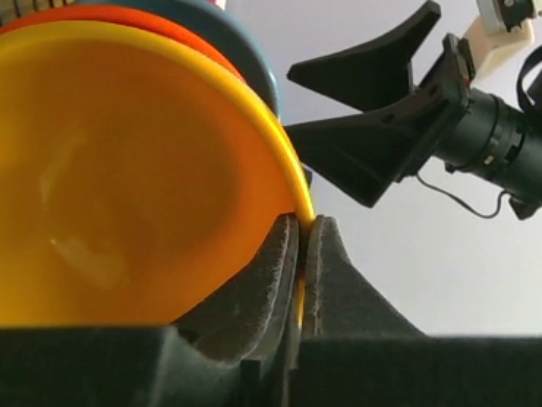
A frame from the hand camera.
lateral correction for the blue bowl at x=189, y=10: left by 55 millimeters
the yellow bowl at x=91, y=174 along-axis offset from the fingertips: 23 millimeters
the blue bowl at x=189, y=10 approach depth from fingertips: 126 millimeters
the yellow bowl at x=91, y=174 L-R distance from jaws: left by 65 millimeters
